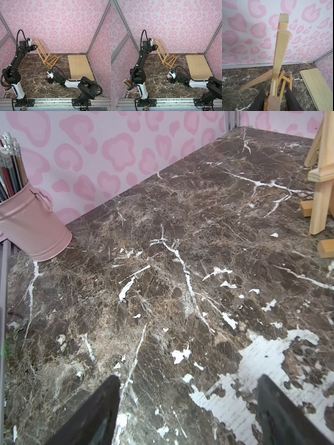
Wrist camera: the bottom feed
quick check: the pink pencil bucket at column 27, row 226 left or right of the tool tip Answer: left
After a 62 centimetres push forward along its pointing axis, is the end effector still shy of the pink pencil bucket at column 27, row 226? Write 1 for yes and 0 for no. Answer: 0
